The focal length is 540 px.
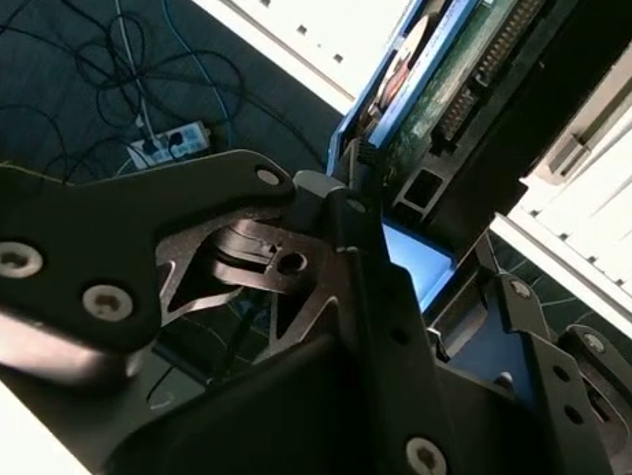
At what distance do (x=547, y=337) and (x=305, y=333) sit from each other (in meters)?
0.05

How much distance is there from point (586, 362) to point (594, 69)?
0.06 meters

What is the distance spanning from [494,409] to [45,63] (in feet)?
5.37

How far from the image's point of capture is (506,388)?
10.0 cm

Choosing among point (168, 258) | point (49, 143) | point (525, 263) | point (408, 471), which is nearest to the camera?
point (408, 471)

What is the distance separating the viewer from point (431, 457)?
2.69 inches

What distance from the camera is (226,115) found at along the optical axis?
1435mm

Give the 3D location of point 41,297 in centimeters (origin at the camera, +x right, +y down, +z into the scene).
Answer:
(-3.3, 0.7, 6.8)

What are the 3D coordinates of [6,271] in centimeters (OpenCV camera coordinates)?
(-3.8, 0.4, 7.0)

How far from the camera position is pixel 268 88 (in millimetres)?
1376

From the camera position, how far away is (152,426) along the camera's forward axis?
0.213ft

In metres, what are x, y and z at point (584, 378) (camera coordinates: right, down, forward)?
(0.058, 0.030, 0.112)

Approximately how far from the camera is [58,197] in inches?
3.28

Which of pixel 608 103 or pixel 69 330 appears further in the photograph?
pixel 608 103

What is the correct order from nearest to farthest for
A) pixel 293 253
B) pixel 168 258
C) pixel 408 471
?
1. pixel 408 471
2. pixel 168 258
3. pixel 293 253

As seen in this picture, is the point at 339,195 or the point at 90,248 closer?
the point at 90,248

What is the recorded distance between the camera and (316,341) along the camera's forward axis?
88 mm

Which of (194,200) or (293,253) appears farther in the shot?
(293,253)

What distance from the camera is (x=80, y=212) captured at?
0.08 m

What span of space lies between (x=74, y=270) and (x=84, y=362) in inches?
0.51

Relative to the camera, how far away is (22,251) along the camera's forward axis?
7.3cm

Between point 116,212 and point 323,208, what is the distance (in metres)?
0.05
